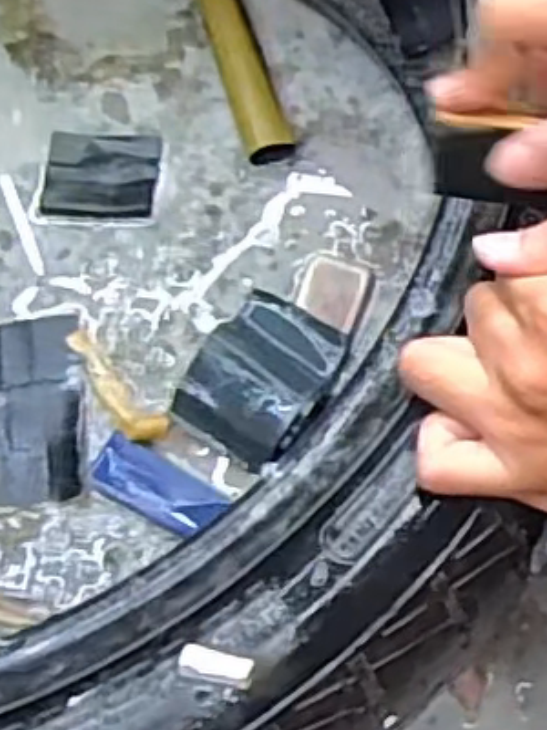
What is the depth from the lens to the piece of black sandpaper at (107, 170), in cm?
67.9
